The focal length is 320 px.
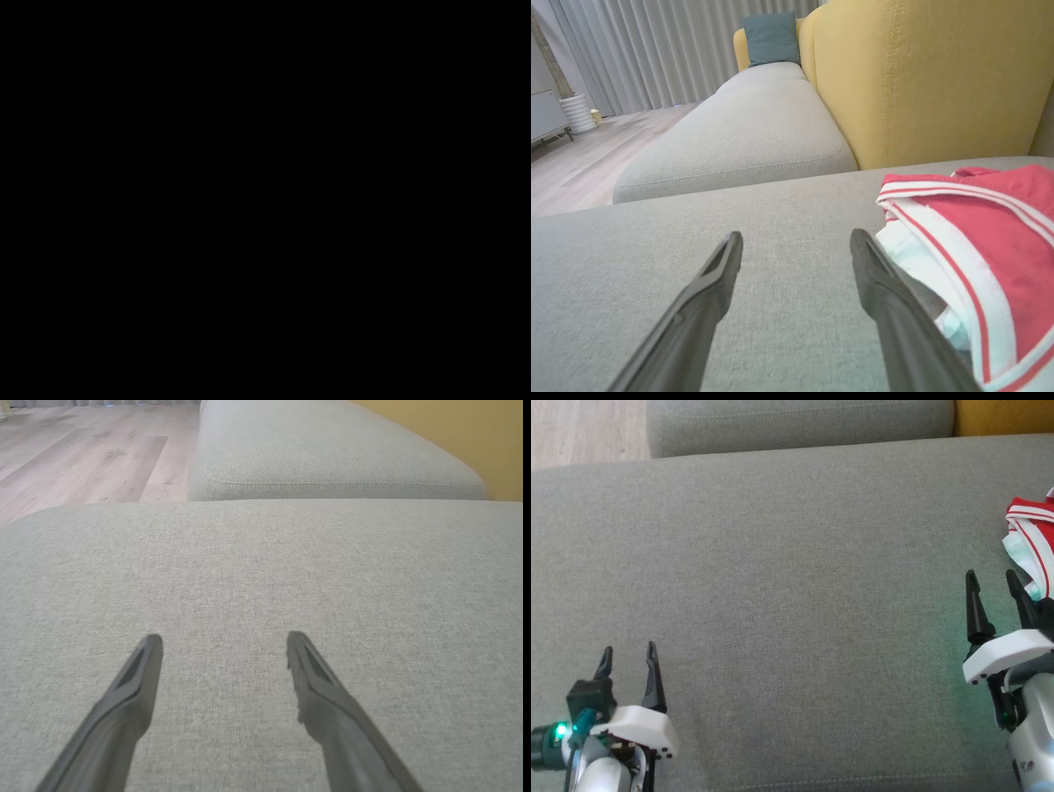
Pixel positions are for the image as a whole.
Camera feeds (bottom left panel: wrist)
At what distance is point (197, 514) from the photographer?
350 millimetres

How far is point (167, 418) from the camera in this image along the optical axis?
2.59 m

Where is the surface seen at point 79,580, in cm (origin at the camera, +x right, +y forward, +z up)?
(-14.7, 24.1, 1.4)

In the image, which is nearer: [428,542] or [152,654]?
[152,654]

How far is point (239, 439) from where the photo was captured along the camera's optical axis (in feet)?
2.19

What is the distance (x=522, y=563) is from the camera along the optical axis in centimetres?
28.5

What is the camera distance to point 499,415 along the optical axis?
0.66 meters

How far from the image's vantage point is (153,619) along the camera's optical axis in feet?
0.68

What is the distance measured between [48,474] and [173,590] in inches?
67.50

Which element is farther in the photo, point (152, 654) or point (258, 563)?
point (258, 563)

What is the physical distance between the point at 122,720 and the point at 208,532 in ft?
0.85

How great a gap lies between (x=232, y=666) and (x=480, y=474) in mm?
750

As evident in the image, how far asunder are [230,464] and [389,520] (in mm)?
344

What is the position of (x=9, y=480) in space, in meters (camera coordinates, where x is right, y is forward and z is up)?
(-1.203, 1.394, 0.560)

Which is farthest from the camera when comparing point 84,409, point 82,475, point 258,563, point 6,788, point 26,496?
point 84,409

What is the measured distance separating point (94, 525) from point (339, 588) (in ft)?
0.84

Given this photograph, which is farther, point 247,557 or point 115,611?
point 247,557

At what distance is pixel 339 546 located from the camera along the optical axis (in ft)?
0.96

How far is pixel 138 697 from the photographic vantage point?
74 millimetres

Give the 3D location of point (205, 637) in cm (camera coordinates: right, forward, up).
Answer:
(-3.6, 19.8, -2.6)

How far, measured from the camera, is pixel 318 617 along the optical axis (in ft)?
0.71

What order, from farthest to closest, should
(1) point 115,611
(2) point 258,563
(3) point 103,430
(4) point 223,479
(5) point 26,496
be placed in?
(3) point 103,430 → (5) point 26,496 → (4) point 223,479 → (2) point 258,563 → (1) point 115,611

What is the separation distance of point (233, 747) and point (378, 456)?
24.25 inches
